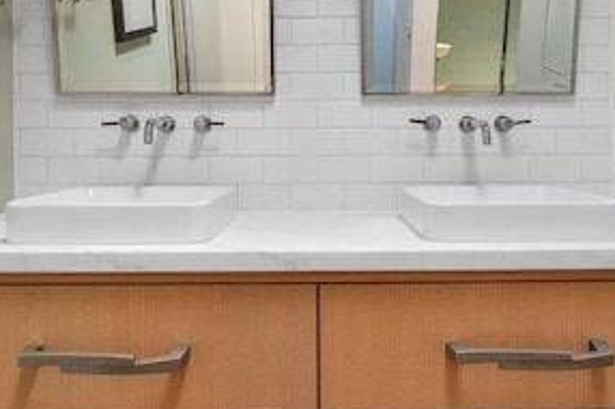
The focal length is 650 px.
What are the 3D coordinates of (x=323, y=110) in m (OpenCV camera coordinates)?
(0.05, -0.27, 1.82)

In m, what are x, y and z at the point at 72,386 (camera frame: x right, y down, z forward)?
(-0.42, 0.32, 1.21)

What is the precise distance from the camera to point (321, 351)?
47.1 inches

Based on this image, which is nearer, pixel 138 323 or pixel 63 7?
pixel 138 323

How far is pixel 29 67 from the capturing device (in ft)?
5.99

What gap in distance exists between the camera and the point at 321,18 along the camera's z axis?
1.79m

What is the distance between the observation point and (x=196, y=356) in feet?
3.94

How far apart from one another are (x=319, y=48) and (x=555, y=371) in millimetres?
1050

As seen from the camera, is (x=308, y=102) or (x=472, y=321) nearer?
(x=472, y=321)

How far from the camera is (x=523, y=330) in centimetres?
119

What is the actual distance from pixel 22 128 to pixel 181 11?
1.83ft

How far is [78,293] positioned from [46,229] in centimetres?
14

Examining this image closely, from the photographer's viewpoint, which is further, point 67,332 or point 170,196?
point 170,196

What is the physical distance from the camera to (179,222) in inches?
48.5

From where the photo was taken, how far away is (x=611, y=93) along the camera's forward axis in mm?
1822

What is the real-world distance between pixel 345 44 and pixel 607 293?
0.98 meters

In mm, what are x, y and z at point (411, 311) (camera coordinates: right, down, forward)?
(190, 188, 1188)

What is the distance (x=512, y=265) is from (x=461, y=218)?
132 millimetres

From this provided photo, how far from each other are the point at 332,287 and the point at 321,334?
87 millimetres

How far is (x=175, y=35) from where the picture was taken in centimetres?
178

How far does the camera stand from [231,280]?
119cm
